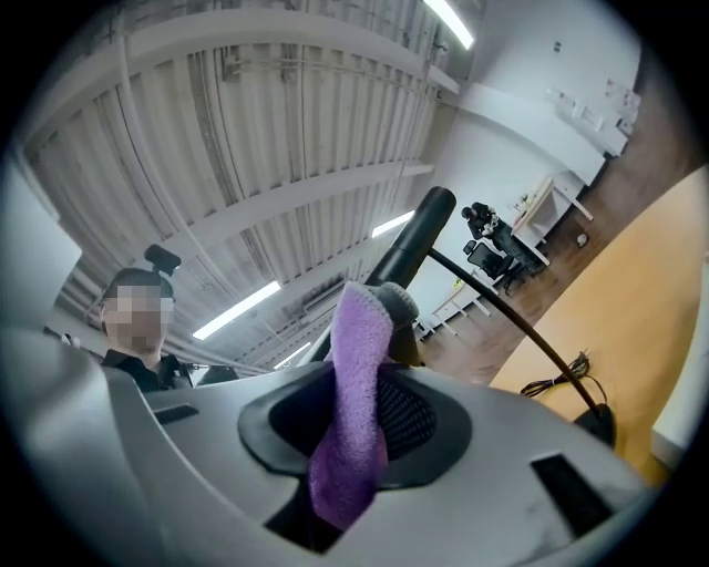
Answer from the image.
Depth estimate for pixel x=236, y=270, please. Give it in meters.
1.978 meters.
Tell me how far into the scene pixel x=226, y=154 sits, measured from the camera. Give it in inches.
41.1 inches.
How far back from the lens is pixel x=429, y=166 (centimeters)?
280.5 centimeters.
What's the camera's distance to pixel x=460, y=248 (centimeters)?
350.2 centimeters.
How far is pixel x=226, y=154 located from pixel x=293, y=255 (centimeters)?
167.4 centimeters.
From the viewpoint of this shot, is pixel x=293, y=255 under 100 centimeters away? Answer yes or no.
No.
